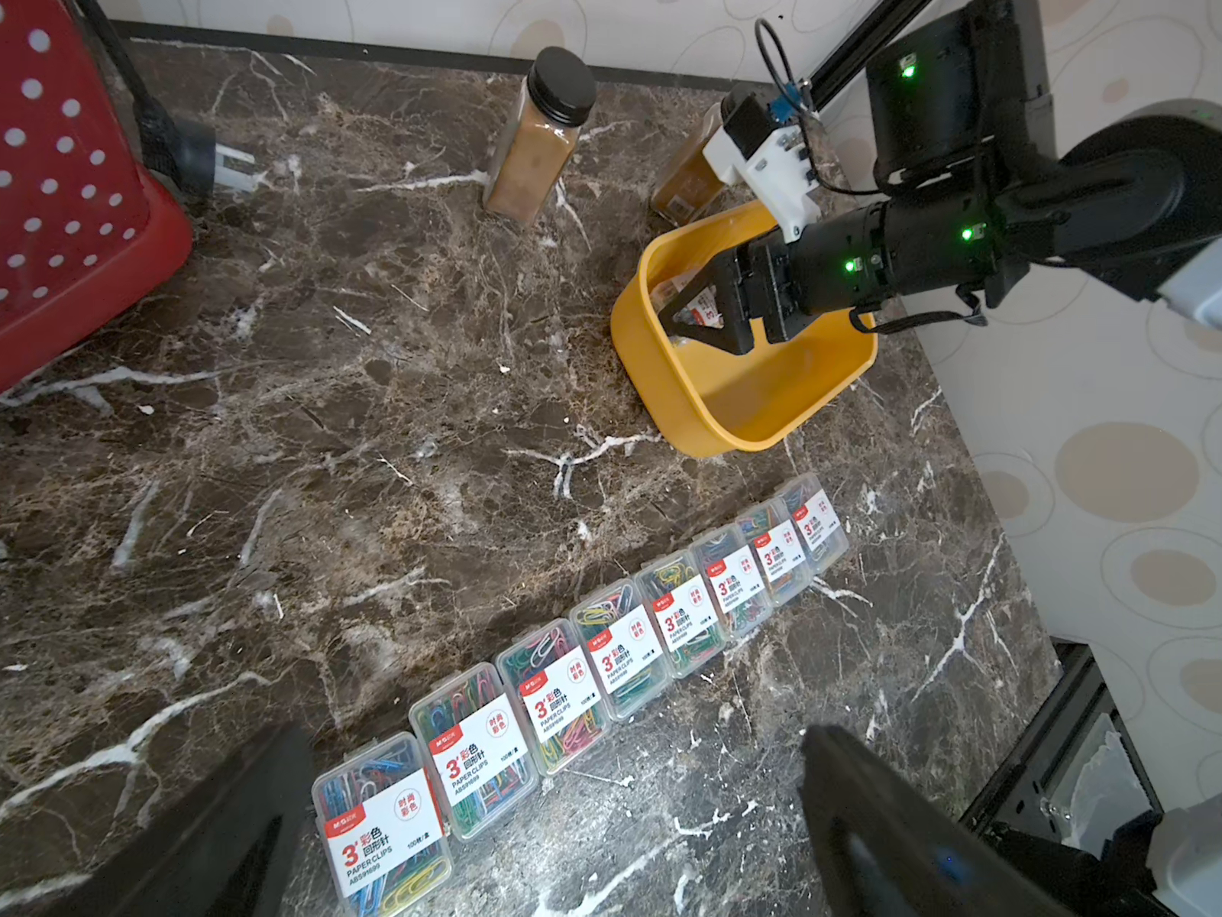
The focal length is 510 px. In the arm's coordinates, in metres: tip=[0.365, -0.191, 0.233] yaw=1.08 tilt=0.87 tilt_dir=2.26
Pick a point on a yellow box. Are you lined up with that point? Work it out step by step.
Yellow box: at (759, 387)
Going straight down, the gripper lands at: (388, 676)
Error right in the image ~ 0.304 m
Error up in the image ~ 0.221 m
Image right, in the arm's axes = (cos(yaw), sin(yaw)) = (cos(1.08), sin(1.08)) = (0.471, 0.882)
Image up, in the arm's axes = (-sin(yaw), cos(yaw)) = (-0.882, 0.471)
Move = error right * image right + error up * image up = 0.304 * (0.471, 0.882) + 0.221 * (-0.882, 0.471) = (-0.052, 0.372) m
New position = tip + move = (0.365, -0.191) + (-0.052, 0.372) = (0.313, 0.181) m
Distance to move = sqrt((-0.052)**2 + 0.372**2) = 0.376 m
Lined up (within 0.02 m)? 0.376 >= 0.02, so no
